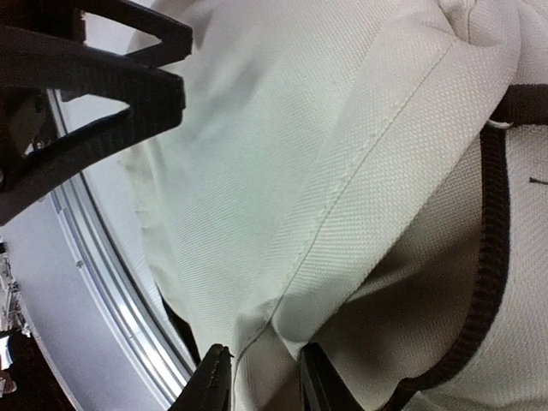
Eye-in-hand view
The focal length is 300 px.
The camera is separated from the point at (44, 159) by 7.3 centimeters.
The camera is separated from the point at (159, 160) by 15.8 centimeters.
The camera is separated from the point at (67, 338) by 43.2 centimeters.
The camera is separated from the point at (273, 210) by 10.6 centimeters.
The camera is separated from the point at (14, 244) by 51.3 centimeters.
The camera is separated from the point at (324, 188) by 7.9 centimeters.
